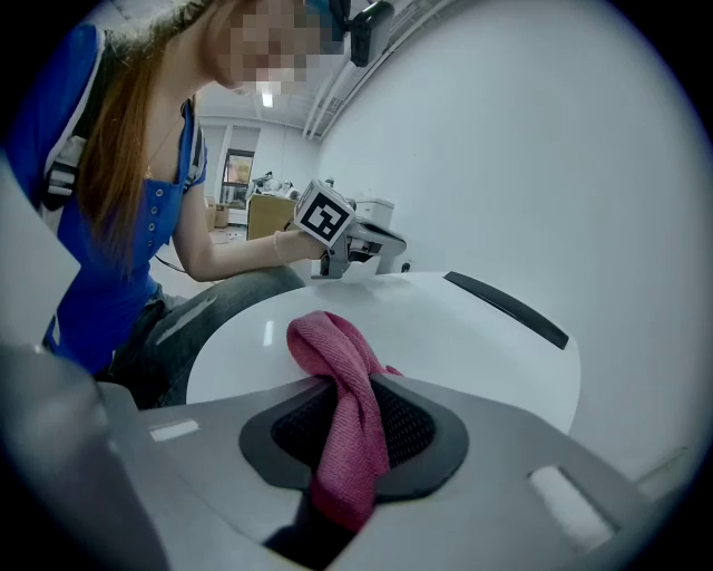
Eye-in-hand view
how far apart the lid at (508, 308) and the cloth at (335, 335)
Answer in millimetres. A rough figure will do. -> 334 mm
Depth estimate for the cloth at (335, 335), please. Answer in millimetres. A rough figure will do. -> 103 mm
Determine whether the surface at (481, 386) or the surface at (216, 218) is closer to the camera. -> the surface at (481, 386)
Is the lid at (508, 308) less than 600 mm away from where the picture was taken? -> yes
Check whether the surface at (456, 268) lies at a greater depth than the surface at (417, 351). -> yes
